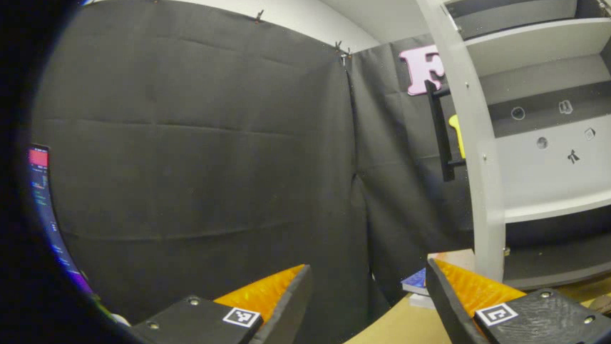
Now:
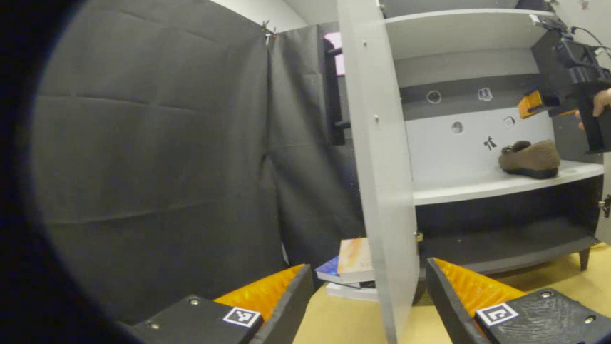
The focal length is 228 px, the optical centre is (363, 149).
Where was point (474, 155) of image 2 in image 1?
[558, 169]
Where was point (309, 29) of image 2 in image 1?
[382, 48]
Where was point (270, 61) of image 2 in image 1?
[350, 82]
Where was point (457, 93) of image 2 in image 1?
[538, 107]
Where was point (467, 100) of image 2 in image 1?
[549, 114]
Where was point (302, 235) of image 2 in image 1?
[390, 249]
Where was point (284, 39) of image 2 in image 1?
[360, 59]
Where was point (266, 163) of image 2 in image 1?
[356, 182]
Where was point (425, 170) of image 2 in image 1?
[513, 187]
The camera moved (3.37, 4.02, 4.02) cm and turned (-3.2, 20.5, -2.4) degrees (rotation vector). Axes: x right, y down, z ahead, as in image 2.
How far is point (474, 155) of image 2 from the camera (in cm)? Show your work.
Same point in image 1: (558, 169)
Lens distortion: too large to triangulate
Estimated depth ≈ 67.8 cm
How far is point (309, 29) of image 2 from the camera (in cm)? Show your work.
Same point in image 1: (382, 48)
Lens distortion: too large to triangulate
Estimated depth ≈ 124.1 cm
